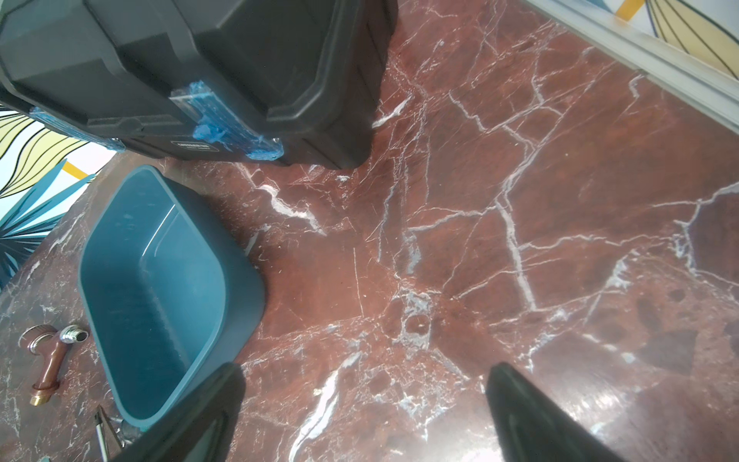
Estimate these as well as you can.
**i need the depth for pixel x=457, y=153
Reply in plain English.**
The camera is 0.236 m from pixel x=457, y=153.

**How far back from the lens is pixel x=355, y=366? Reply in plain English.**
Close to 0.233 m.

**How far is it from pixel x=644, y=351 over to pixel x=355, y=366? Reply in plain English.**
Around 0.203 m, point to point.

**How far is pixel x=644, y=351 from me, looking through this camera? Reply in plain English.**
The depth is 0.164 m.

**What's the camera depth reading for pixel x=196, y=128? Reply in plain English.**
The depth is 0.196 m.

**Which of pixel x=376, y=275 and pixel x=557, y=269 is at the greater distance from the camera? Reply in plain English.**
Looks like pixel x=376, y=275.

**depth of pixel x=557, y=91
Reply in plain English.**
0.214 m or so.

